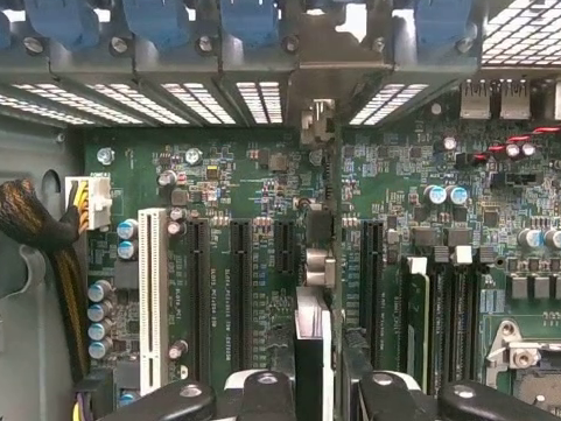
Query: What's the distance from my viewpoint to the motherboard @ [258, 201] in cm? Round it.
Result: Approx. 22 centimeters.
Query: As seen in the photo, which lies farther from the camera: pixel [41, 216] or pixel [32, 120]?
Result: Pixel [32, 120].
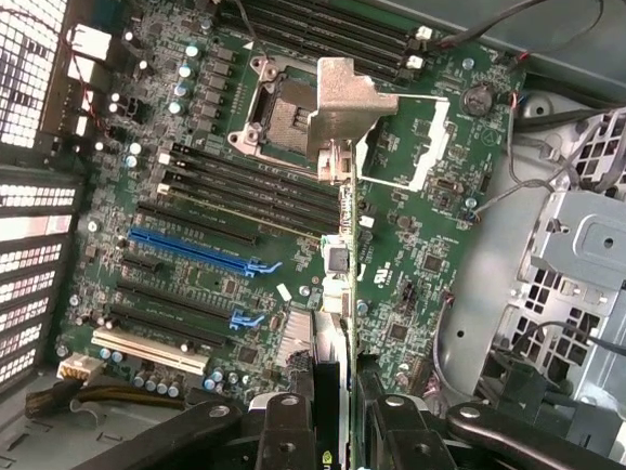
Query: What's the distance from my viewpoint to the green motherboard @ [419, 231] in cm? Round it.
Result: Approx. 32 centimeters.
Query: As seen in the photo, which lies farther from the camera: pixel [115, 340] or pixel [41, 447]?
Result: Pixel [115, 340].
